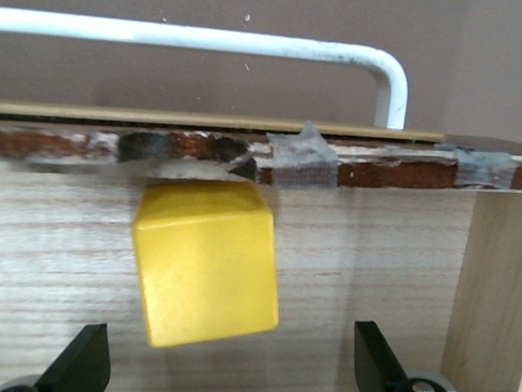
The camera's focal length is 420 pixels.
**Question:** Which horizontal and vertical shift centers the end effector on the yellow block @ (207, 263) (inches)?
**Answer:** 0.3 inches to the left and 1.3 inches up

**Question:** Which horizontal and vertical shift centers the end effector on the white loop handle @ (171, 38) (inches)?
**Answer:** 0.8 inches to the left and 4.3 inches up

